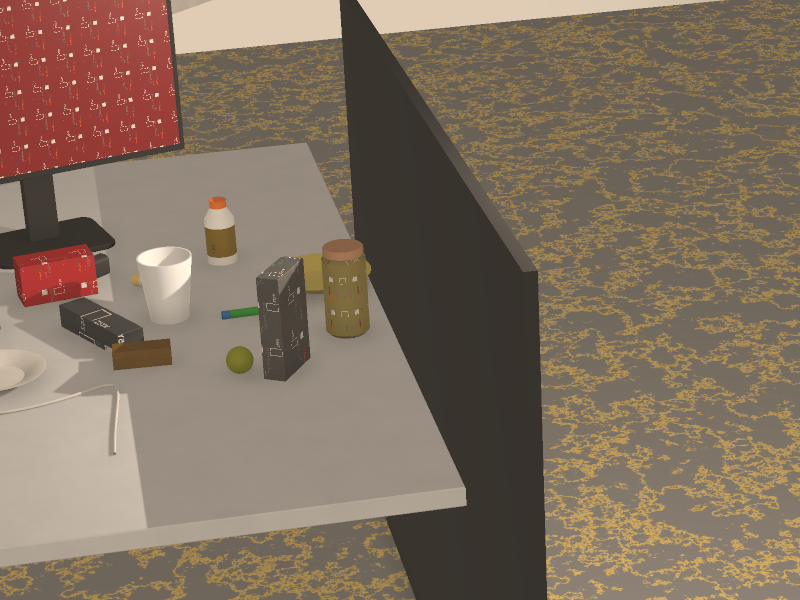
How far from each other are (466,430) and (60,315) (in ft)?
2.307

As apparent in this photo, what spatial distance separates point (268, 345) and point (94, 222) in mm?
811

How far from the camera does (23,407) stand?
3.210 m

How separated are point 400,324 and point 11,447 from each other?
3.399 feet

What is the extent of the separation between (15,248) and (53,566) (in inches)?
32.95

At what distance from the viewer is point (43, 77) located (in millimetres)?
3754

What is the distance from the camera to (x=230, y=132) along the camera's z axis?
7.008 meters

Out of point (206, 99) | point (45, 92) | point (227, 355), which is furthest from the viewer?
point (206, 99)

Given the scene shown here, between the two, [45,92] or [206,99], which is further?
[206,99]

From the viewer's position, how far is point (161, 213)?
3993mm

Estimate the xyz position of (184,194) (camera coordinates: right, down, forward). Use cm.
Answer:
(-41.6, -20.4, 408.6)

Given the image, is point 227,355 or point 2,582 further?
point 2,582

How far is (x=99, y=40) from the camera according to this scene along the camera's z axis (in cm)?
377.8

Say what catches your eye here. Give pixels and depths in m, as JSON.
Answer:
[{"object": "box", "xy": [55, 275], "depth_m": 3.594}]

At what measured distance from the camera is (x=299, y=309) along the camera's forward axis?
327.9 cm

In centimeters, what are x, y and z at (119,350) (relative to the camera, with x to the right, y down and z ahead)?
(-44.1, 7.9, 332.8)

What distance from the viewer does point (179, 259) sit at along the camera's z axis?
138.53 inches

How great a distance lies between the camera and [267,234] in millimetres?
3859
